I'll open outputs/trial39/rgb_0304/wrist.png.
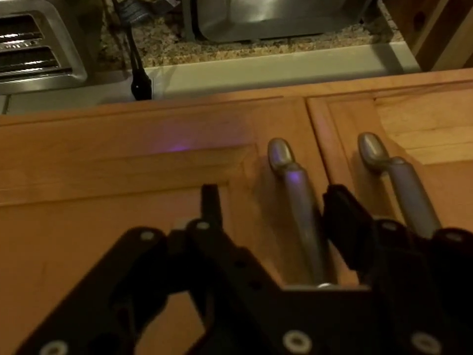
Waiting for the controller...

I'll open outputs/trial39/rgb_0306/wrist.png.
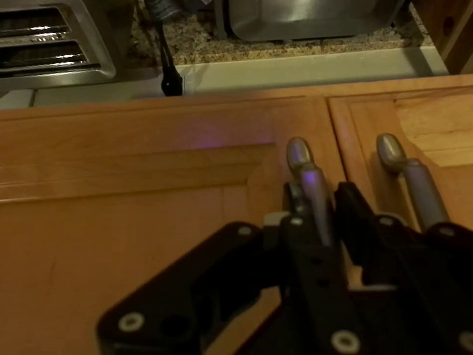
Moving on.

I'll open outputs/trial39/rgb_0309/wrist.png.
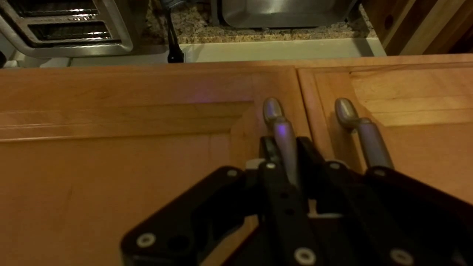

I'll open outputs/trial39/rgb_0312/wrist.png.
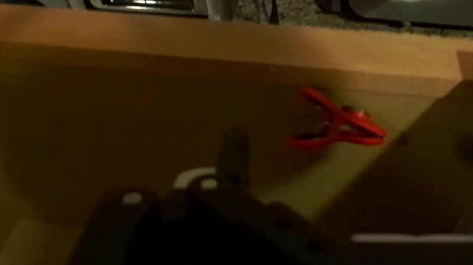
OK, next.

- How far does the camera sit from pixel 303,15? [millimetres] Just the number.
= 760
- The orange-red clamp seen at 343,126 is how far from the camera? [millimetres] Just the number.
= 300
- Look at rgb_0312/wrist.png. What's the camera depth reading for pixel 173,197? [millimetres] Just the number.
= 123
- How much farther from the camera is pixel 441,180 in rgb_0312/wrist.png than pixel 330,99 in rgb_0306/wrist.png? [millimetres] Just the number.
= 99
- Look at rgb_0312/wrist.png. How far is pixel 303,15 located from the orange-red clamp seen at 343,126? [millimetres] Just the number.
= 507
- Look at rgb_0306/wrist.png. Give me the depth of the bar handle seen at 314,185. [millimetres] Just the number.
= 176
